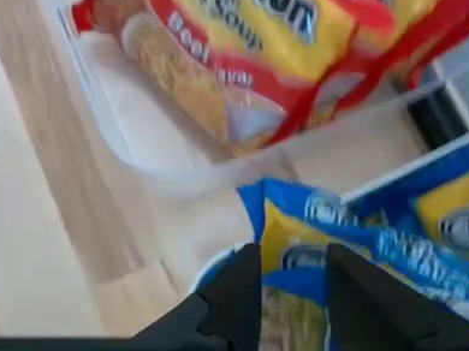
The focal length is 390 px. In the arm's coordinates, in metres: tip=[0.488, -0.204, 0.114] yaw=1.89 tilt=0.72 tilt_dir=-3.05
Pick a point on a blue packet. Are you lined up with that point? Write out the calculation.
Blue packet: at (290, 247)
Where the gripper would land if lowered vertically: (271, 272)
Offset right in the picture ~ 0.006 m
Offset up in the picture ~ 0.009 m
Picture right, in the arm's axes = (cos(yaw), sin(yaw)) = (cos(1.89), sin(1.89)) = (-0.314, 0.949)
Picture up, in the arm's axes = (-sin(yaw), cos(yaw)) = (-0.949, -0.314)
Move = offset right * picture right + offset up * picture up = 0.006 * (-0.314, 0.949) + 0.009 * (-0.949, -0.314) = (-0.010, 0.003) m
Target = tip + move = (0.488, -0.204) + (-0.010, 0.003) = (0.478, -0.201) m
Distance to move = sqrt((-0.010)**2 + 0.003**2) = 0.010 m
Lined up (within 0.02 m)? 0.010 < 0.02, so yes
